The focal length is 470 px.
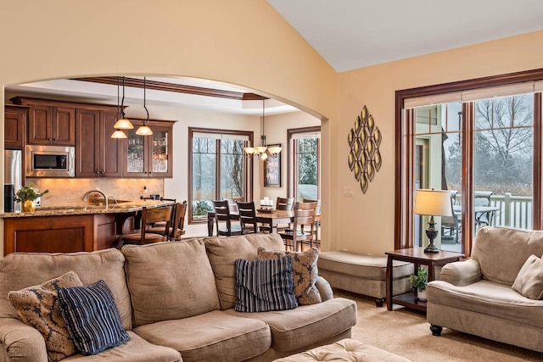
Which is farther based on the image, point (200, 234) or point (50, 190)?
point (200, 234)

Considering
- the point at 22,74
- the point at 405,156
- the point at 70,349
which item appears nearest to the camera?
the point at 70,349

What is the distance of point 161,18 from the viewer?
4672 mm

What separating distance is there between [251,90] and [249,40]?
22.1 inches

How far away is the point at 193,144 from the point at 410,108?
498 centimetres

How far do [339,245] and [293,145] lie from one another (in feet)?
11.7

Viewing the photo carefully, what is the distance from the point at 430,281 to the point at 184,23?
3.53 m

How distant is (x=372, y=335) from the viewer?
411 centimetres

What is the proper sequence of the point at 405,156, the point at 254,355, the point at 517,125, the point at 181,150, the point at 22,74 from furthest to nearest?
1. the point at 181,150
2. the point at 405,156
3. the point at 517,125
4. the point at 22,74
5. the point at 254,355

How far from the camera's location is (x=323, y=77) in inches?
243

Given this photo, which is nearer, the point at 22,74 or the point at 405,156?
the point at 22,74

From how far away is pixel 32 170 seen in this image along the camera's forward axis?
704 cm

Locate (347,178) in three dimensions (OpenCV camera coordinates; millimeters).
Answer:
(1002, -34, 6215)

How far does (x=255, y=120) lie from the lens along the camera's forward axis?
33.1 ft

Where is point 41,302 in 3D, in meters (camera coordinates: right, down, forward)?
(-1.22, 0.64, 2.50)

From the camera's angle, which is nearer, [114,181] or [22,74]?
[22,74]

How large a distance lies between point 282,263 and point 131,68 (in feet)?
7.88

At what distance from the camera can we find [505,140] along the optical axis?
15.9 feet

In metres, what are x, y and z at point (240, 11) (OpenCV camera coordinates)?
(-0.35, -1.90, 5.27)

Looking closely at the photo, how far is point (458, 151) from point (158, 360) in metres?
4.04

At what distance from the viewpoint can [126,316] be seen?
9.80 feet

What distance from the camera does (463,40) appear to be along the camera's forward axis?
4.91 m

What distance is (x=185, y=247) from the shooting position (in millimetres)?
3408
